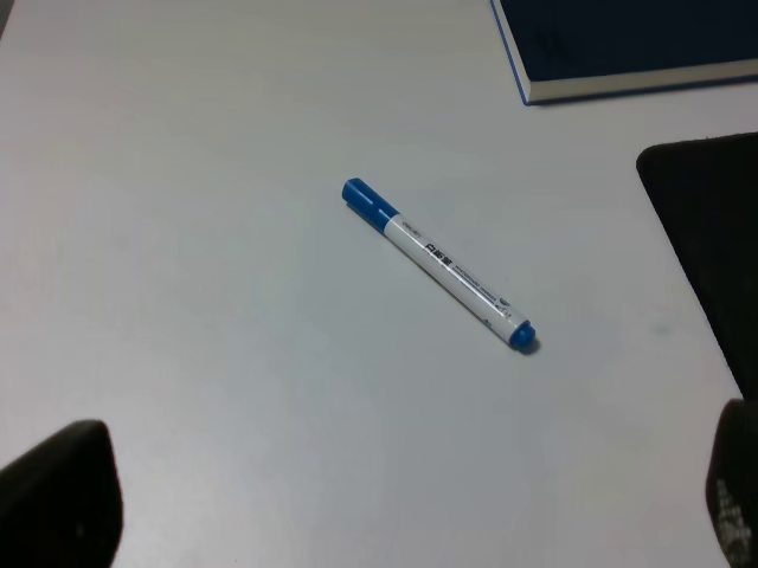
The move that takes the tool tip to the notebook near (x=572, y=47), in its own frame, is twelve centimetres to the right, three centimetres up and forty centimetres forward.
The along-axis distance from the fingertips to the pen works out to twenty-five centimetres.
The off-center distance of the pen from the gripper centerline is three centimetres to the right.
